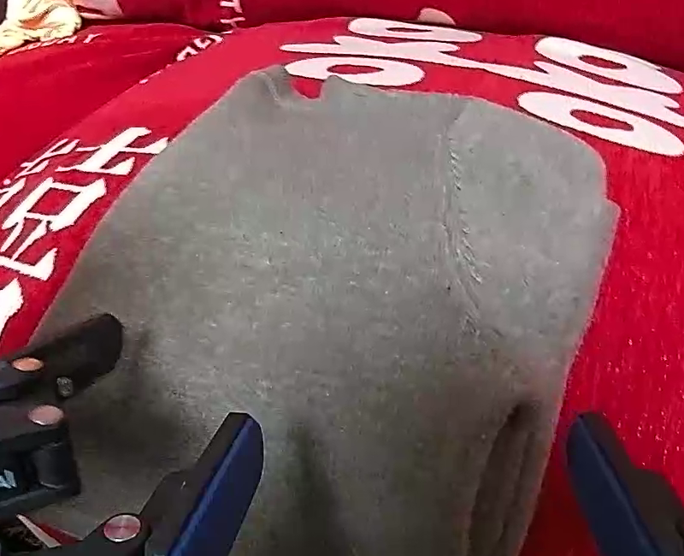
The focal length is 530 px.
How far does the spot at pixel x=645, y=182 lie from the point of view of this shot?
Approximately 26.5 centimetres
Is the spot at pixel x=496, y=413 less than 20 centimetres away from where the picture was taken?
Yes
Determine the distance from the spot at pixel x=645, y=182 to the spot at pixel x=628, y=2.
Approximately 24.7 centimetres
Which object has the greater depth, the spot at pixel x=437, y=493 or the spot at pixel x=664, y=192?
The spot at pixel x=664, y=192
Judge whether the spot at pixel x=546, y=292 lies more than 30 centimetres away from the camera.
No
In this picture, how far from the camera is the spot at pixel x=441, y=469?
Approximately 13.2 centimetres
